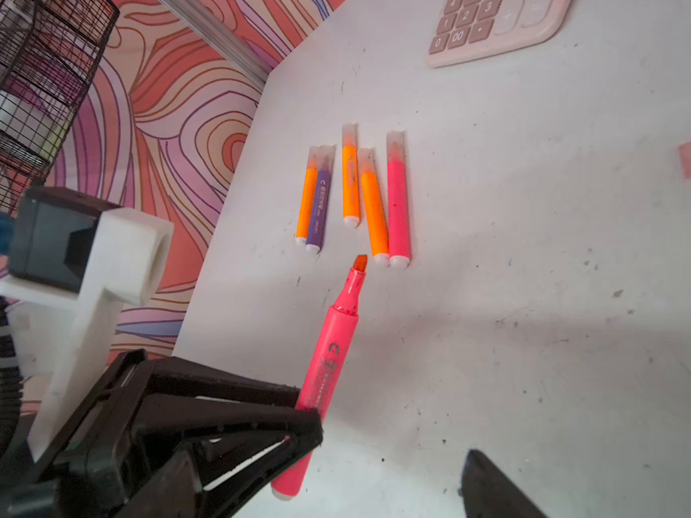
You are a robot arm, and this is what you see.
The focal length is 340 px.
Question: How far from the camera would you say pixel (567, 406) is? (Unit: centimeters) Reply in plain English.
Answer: Measured from the camera, pixel (567, 406) is 17 cm away.

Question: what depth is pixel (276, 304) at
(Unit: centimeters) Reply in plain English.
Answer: In camera coordinates, pixel (276, 304) has a depth of 39 cm.

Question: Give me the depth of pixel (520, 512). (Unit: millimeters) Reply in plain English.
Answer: Pixel (520, 512) lies at roughly 69 mm from the camera.

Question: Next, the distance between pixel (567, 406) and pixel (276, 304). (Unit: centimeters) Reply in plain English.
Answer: The distance separating pixel (567, 406) and pixel (276, 304) is roughly 29 cm.

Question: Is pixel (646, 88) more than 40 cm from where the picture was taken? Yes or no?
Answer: no

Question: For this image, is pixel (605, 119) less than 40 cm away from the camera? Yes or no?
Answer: yes

